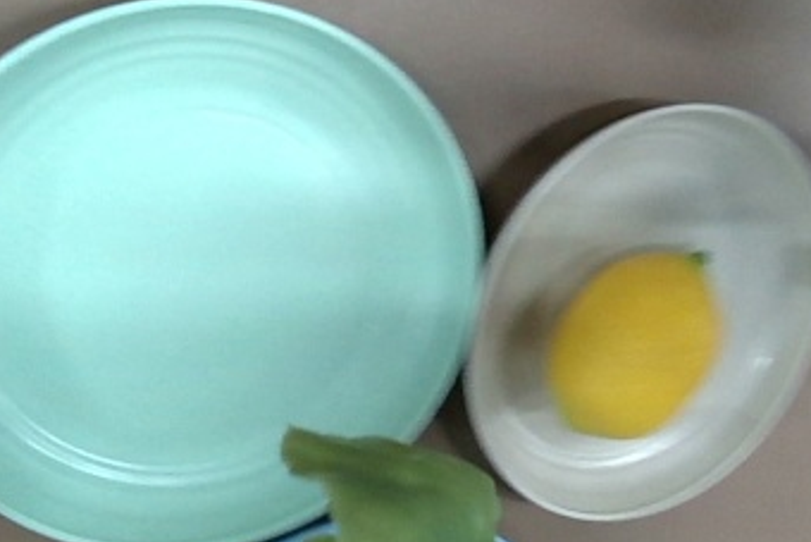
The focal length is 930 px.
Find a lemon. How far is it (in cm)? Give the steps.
Location: (633, 345)
Endpoints: (546, 371), (720, 320)
Span in the image = sqrt((720 - 546)^2 + (371 - 320)^2) = 181 px
Real span: about 7.5 cm
Depth = focal length * real span / span in the image = 930 * 7.5 / 181 = 38.5 cm
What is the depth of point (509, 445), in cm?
41.0
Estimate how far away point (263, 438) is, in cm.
36.0
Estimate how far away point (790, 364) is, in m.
0.489
